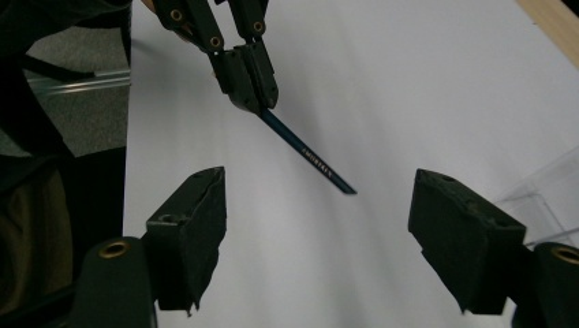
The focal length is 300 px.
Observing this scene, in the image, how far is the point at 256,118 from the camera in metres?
0.310

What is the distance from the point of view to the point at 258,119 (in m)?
0.309

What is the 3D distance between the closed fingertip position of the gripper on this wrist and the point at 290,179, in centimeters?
16.3

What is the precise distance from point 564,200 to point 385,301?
0.444 ft

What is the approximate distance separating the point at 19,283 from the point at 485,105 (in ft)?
1.630

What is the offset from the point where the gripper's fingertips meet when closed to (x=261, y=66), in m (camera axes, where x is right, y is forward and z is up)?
(-0.025, 0.063, 0.064)

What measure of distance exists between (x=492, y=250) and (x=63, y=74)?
1431 millimetres

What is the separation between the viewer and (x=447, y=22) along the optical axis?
38.4cm

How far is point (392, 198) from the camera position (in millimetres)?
266

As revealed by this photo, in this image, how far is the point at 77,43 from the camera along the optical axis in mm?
1274

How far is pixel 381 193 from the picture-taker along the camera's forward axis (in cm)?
26.8

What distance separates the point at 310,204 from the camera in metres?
0.264

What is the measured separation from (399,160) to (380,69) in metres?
0.122

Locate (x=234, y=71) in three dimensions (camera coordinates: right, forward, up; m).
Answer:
(-0.031, 0.167, 0.052)

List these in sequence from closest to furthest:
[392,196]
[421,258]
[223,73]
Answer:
[223,73] < [421,258] < [392,196]

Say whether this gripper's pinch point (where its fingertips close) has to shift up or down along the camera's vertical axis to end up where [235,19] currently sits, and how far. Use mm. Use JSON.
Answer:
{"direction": "up", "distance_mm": 92}

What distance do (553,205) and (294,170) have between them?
0.192 meters

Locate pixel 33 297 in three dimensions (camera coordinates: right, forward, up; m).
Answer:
(-0.242, 0.280, -0.126)

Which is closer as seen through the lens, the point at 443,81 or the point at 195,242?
the point at 195,242

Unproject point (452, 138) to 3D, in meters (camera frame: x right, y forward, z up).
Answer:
(0.164, 0.297, 0.025)

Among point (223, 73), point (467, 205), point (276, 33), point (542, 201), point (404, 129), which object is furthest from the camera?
point (276, 33)

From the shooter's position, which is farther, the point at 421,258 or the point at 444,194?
the point at 421,258

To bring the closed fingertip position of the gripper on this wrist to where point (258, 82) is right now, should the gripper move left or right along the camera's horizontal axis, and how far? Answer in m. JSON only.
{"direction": "left", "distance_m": 0.027}

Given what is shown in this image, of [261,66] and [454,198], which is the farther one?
[261,66]

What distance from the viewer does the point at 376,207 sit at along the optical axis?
26.2 cm

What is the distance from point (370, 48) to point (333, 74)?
65 mm

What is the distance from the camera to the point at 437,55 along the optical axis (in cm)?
35.5
